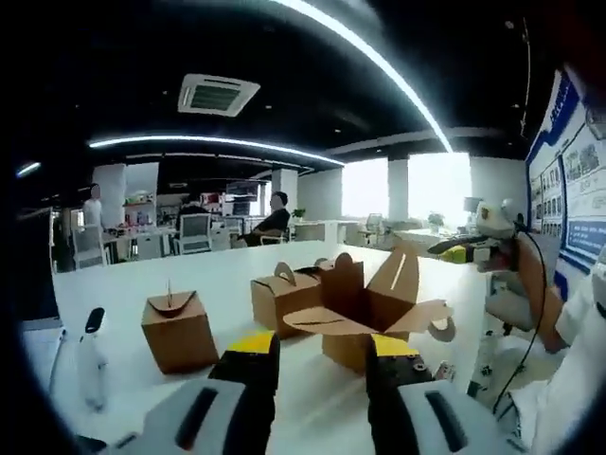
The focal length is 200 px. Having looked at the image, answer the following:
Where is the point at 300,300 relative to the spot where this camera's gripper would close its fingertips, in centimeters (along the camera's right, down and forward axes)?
(-2.5, 4.4, 19.5)

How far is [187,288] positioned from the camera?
1.578 feet

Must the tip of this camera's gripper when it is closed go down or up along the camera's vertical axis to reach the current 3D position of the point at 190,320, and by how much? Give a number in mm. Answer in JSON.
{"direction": "down", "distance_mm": 47}

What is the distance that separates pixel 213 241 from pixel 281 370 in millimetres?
2952

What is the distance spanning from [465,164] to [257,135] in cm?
442.6

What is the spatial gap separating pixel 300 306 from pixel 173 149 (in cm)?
484.5

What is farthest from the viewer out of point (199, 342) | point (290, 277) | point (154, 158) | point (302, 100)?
point (154, 158)

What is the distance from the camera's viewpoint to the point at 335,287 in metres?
0.278

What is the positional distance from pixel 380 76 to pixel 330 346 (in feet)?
9.088

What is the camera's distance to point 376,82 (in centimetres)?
189.6

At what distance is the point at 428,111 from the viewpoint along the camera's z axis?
2.028 m

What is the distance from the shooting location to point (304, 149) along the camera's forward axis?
4.471 meters

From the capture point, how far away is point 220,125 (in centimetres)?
272.5

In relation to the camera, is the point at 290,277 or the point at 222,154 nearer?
the point at 290,277

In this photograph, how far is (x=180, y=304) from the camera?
8.28 inches

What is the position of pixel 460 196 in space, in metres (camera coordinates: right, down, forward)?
(3.077, -1.005, 3.416)

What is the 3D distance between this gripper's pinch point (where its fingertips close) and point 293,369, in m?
0.167

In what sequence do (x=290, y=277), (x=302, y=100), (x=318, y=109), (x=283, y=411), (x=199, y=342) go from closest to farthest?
(x=283, y=411), (x=199, y=342), (x=290, y=277), (x=302, y=100), (x=318, y=109)

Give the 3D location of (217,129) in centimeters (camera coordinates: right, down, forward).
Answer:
(-178.5, -203.5, 282.5)

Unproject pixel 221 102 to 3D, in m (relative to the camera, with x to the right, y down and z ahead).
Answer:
(-1.195, -1.745, 1.817)

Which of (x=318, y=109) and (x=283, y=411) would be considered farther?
(x=318, y=109)

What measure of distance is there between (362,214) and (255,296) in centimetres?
499.3

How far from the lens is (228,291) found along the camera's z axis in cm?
49.3

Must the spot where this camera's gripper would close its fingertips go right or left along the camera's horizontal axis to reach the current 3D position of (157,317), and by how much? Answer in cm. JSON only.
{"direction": "left", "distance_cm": 19.9}

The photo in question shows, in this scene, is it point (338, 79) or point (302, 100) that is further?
point (302, 100)

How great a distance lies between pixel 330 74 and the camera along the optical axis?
178.0cm

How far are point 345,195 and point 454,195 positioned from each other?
9.483 feet
